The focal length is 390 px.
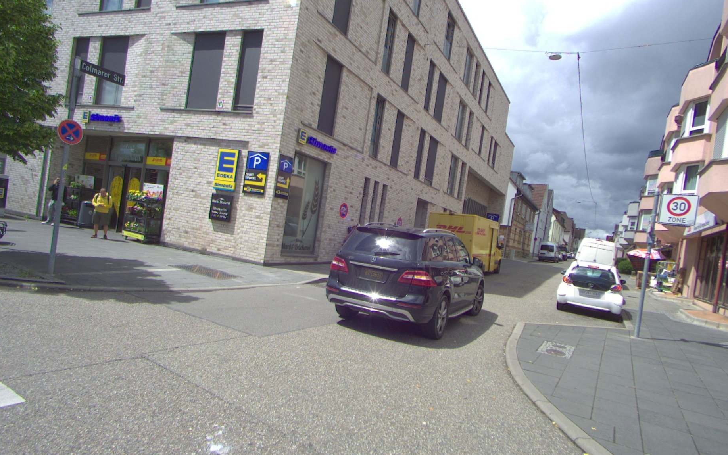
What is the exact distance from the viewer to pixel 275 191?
11.7 metres

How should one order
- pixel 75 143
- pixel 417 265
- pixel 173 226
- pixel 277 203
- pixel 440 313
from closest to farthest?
pixel 417 265 → pixel 440 313 → pixel 75 143 → pixel 277 203 → pixel 173 226

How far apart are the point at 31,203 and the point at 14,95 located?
11947mm

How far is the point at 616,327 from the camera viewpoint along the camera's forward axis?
9.64 meters

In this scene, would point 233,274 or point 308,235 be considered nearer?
point 233,274

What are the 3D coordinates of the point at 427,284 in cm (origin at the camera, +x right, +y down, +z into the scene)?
(93, 80, 572)

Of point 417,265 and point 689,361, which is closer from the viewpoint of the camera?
point 417,265

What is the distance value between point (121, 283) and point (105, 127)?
9.88 metres

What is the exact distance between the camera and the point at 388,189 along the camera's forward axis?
1778 cm

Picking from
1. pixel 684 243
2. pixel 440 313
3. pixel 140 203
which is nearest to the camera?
pixel 440 313

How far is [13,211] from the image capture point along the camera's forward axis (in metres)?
16.3

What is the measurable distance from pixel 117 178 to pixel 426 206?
49.4 ft

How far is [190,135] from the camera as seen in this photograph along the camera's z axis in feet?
42.5

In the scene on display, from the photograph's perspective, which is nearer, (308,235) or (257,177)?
(257,177)

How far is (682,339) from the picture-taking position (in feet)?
27.3

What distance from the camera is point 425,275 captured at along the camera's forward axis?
575 centimetres

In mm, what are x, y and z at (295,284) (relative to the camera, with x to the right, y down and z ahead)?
(-1743, 1406, 9988)

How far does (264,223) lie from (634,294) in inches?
702

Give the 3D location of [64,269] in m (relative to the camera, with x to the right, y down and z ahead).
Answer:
(-5.66, 0.77, 7.41)

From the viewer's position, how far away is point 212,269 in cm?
993

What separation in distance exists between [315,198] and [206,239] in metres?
3.82

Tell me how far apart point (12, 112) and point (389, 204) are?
527 inches

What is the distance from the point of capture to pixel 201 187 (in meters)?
12.8
